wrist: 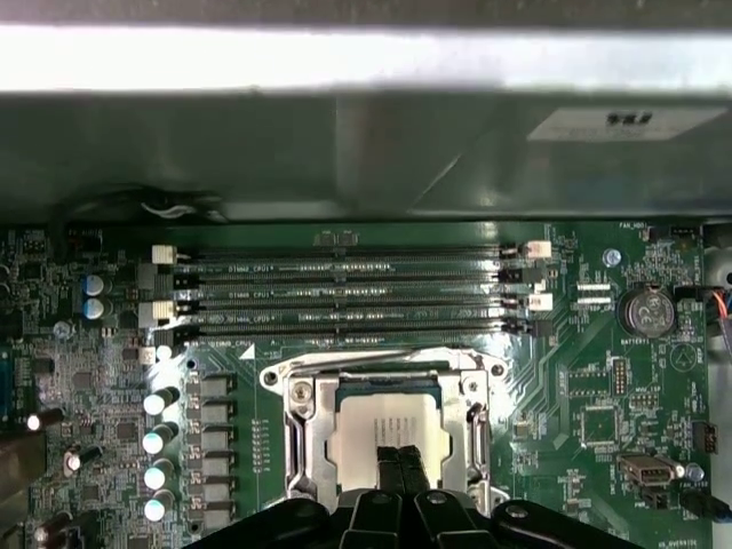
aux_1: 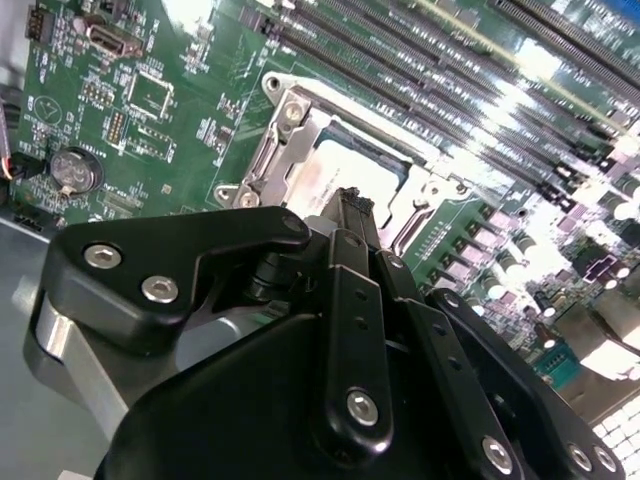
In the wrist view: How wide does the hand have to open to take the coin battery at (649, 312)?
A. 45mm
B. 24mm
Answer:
B.
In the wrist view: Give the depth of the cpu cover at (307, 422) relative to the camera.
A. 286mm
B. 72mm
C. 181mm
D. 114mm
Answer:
C.
